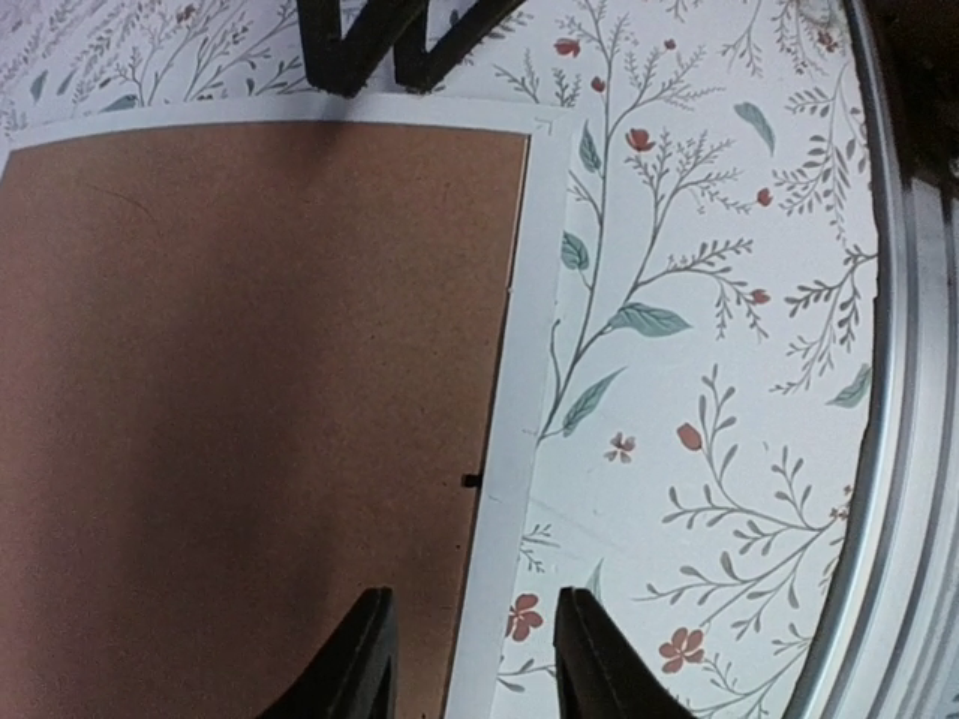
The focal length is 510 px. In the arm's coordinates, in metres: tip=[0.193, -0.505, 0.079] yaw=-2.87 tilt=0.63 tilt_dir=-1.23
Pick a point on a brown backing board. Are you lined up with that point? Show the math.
Brown backing board: pixel (250, 313)
Spot straight below the gripper: (487, 547)
Gap right in the image ≈ -0.085 m
Gap up in the image ≈ 0.080 m
Image right, in the arm's axes = (cos(yaw), sin(yaw)) = (cos(-2.87), sin(-2.87)) = (-0.963, -0.268)
Image up, in the arm's axes = (-sin(yaw), cos(yaw)) = (0.268, -0.963)
Move = gap right × image right + gap up × image up = -0.085 × (-0.963, -0.268) + 0.080 × (0.268, -0.963) = (0.103, -0.054) m
Target = tip + move = (0.193, -0.505) + (0.103, -0.054) = (0.296, -0.559) m
Length of the move = √(0.103² + (-0.054)²) = 0.116 m
Lined up (within 0.02 m)? 0.116 ≥ 0.02, so no
